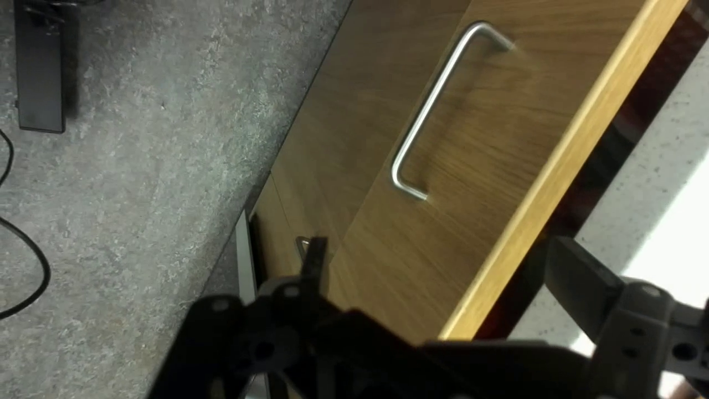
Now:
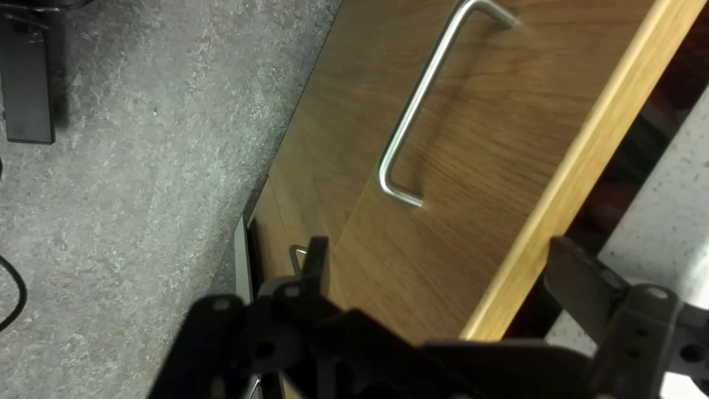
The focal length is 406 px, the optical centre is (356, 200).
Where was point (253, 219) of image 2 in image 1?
[255, 213]
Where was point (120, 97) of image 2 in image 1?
[129, 91]
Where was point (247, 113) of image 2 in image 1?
[252, 111]
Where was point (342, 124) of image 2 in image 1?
[347, 126]
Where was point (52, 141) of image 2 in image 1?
[62, 130]
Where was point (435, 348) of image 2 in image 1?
on the gripper
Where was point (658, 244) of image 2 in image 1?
[617, 231]
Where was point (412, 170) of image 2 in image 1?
[418, 168]
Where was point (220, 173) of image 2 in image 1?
[222, 168]
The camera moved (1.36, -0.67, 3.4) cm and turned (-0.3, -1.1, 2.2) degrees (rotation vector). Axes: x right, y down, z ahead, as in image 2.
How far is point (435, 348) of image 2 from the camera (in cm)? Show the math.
In image 1: it moves with the camera, so can't triangulate
Depth by eye ≈ 9.6 cm
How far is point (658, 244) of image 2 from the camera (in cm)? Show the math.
In image 1: (617, 231)
Lens distortion: small
Without the rotation = (617, 231) rotated by (0.3, 1.1, -2.2) degrees = (629, 219)
Parallax in x = 629 - 658 = -29 px
Pixels from centre = 629 - 356 = 273 px
Depth = (focal length * move right - pixels from centre * move ahead) / parallax = (406 * 1.36 - 273 * 3.4) / (-29) = (552.16 - 928.2) / (-29) = -376.04 / (-29) = 13.0 cm
